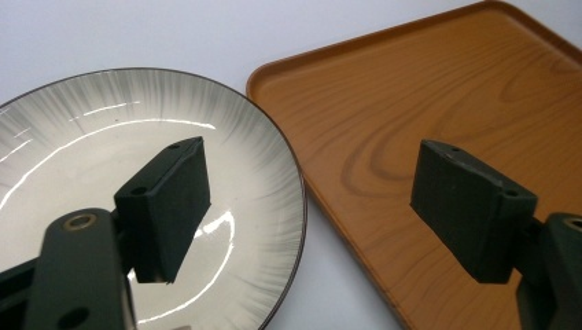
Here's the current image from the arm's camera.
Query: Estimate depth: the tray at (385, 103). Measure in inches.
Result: 10.1 in
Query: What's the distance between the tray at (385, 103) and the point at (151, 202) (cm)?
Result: 22.6 cm
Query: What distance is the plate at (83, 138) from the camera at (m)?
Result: 0.185 m
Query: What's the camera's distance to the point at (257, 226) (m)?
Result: 0.174 m
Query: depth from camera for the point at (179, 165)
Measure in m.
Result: 0.085 m
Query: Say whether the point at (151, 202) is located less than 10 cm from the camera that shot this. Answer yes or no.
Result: yes
